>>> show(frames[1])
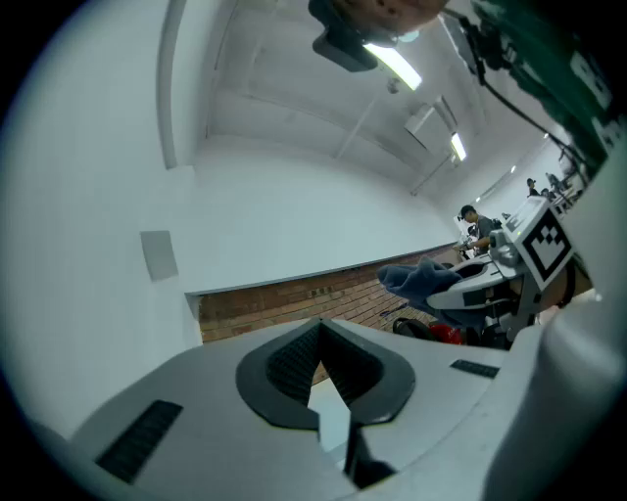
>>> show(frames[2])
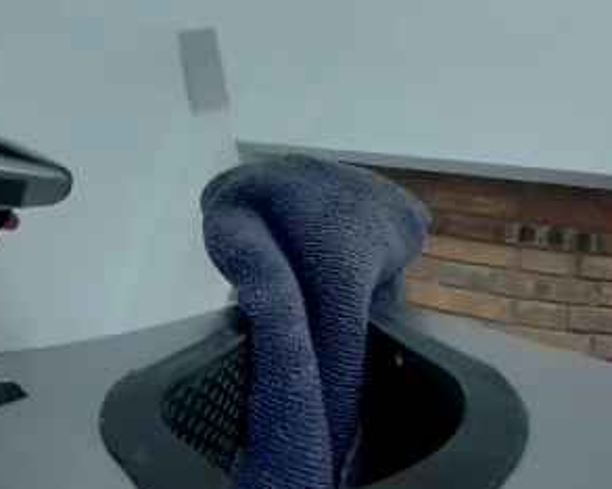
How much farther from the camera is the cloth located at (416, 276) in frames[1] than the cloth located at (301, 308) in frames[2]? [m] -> 0.08 metres
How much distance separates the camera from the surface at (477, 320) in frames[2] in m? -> 0.67 metres
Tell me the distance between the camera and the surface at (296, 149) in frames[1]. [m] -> 1.68 metres
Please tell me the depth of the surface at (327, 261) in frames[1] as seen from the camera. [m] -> 1.01 metres
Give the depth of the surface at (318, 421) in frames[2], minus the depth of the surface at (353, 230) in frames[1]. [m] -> -1.21 metres
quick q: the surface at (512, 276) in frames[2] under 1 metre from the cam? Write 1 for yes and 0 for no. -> 1
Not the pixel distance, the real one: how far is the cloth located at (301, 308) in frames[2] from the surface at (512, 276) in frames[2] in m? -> 0.72 metres
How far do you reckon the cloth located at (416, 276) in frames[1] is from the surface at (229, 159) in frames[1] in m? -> 1.57 metres
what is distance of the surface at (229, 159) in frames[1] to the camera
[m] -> 1.11 metres
